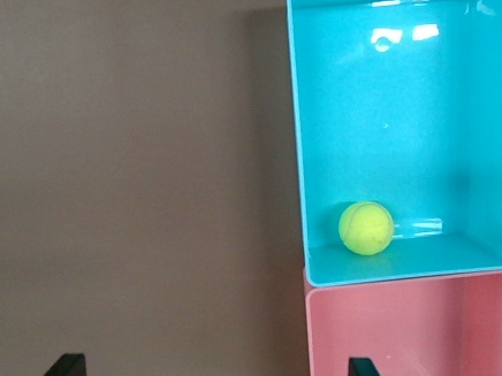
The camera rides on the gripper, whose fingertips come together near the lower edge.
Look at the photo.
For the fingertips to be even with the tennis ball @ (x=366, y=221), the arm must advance 37.0 centimetres.
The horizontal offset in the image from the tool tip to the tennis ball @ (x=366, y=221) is 15.3 centimetres to the right.
